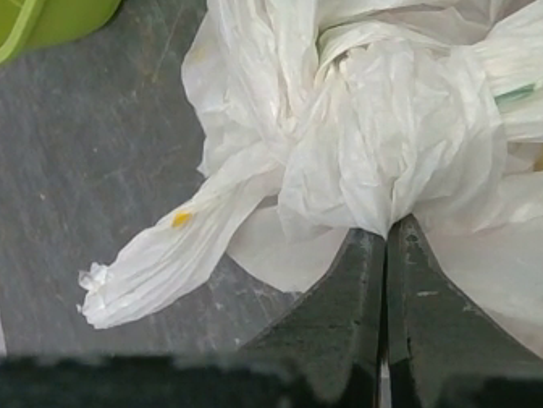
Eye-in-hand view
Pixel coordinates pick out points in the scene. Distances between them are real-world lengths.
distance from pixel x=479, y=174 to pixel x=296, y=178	3.6 cm
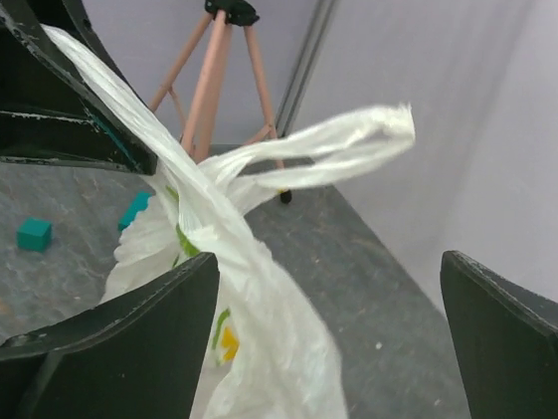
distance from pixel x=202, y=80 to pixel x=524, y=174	42.2 cm
